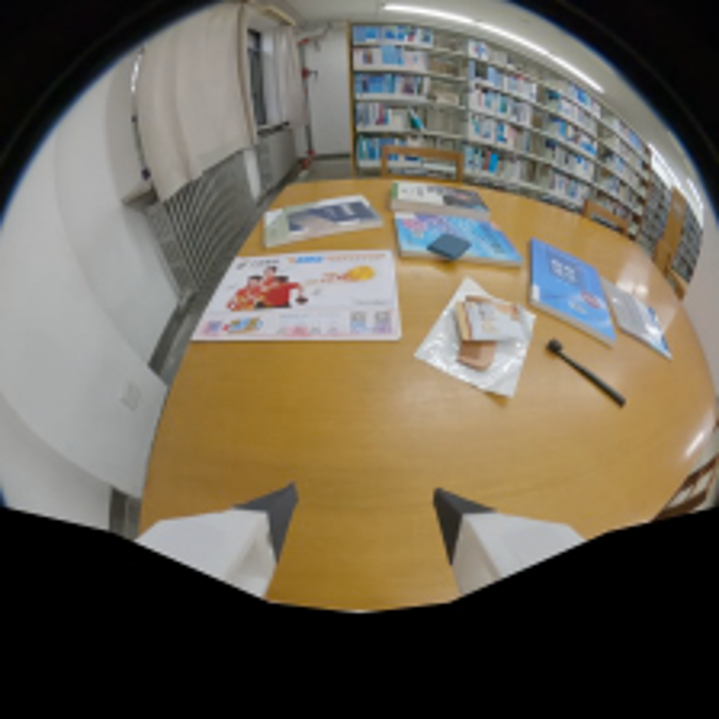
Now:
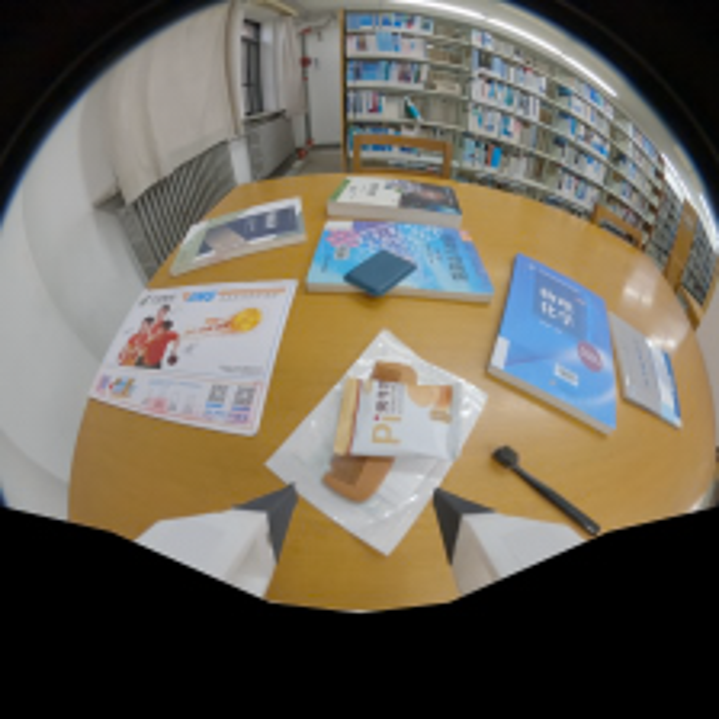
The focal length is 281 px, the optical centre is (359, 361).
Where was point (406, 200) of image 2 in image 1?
[447, 200]
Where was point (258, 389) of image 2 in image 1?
[393, 312]
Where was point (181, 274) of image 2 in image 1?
[276, 245]
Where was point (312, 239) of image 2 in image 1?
[388, 224]
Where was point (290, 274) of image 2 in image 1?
[382, 246]
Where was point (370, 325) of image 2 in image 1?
[452, 277]
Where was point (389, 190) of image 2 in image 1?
[432, 193]
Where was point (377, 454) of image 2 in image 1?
[488, 338]
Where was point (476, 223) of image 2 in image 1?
[498, 218]
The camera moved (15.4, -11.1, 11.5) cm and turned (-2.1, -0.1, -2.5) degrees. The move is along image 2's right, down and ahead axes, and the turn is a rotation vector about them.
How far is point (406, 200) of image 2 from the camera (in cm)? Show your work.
Same point in image 1: (447, 200)
Lens distortion: too large to triangulate
Estimated depth ≈ 47.6 cm
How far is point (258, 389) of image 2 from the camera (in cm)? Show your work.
Same point in image 1: (393, 312)
Lens distortion: small
Corrected for the turn = (393, 312) rotated by (2.1, 0.1, 2.5) degrees = (396, 303)
Disparity in x = 396 - 258 = 138 px
Pixels from centre = 396 - 359 = 37 px
Depth = (focal length · move right - pixels from centre · move ahead) / disparity = (281 · 15.4 - 37 · 11.5) / 138 = (4327.4 - 425.5) / 138 = 3901.9 / 138 = 28.3 cm
